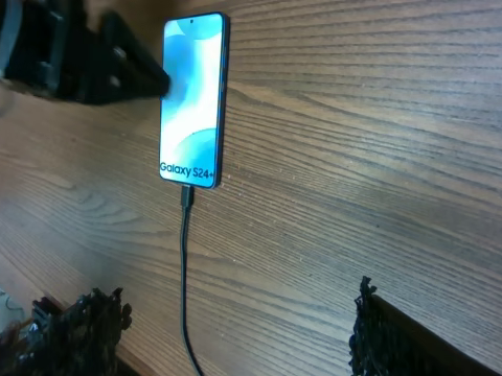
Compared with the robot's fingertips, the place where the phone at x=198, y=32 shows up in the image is higher.
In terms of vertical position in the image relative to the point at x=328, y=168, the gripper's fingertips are further down.
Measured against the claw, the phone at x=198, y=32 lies left.
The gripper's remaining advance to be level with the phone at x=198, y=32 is 26.6 cm.
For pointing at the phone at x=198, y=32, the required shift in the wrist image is up.
